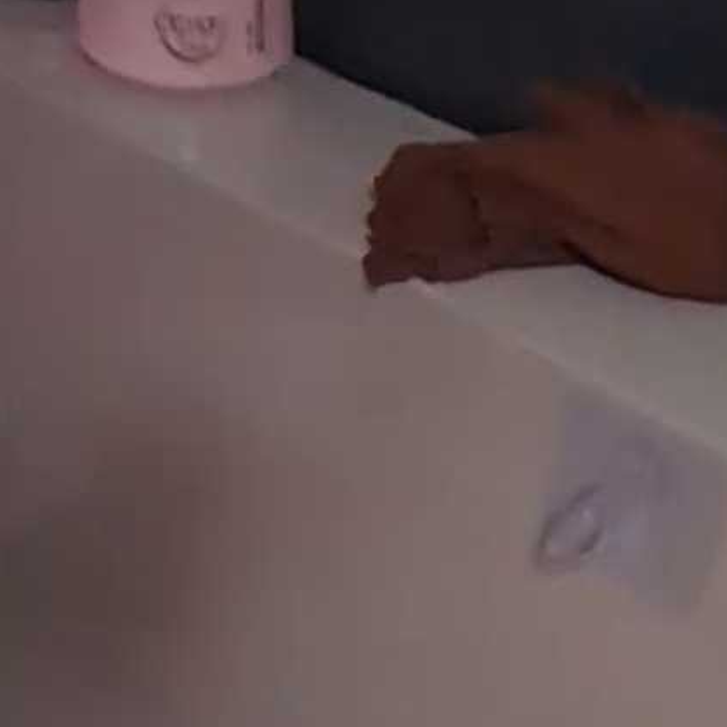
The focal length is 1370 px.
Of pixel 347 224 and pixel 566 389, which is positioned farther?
pixel 347 224

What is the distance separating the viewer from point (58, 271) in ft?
2.616

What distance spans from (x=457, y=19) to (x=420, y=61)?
0.030 meters

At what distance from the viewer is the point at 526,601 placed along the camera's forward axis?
0.543 meters

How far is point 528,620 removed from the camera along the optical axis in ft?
1.800

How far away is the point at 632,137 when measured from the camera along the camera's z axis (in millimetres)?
534

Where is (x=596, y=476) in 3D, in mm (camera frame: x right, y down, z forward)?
(81, 39, 478)

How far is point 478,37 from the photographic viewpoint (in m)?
0.726

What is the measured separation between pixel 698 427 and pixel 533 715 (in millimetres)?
180

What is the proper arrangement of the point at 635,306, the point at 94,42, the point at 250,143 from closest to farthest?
the point at 635,306 → the point at 250,143 → the point at 94,42

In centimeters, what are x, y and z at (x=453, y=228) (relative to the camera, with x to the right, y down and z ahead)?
(3.3, -5.0, 51.5)

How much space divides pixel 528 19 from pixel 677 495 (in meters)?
0.336

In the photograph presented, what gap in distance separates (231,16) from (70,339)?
30.9 cm

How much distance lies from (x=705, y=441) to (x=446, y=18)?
1.126 ft

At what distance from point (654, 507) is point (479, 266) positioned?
111 millimetres

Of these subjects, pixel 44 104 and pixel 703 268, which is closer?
pixel 703 268

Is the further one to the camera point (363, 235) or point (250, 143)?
point (250, 143)

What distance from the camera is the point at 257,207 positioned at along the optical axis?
1.820 feet

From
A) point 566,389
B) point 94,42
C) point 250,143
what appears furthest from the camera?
point 94,42

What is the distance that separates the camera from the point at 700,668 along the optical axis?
501 mm

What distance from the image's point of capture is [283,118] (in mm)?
613

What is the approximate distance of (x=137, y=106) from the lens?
0.609m

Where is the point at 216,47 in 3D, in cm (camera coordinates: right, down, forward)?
(-6.6, -14.0, 61.6)
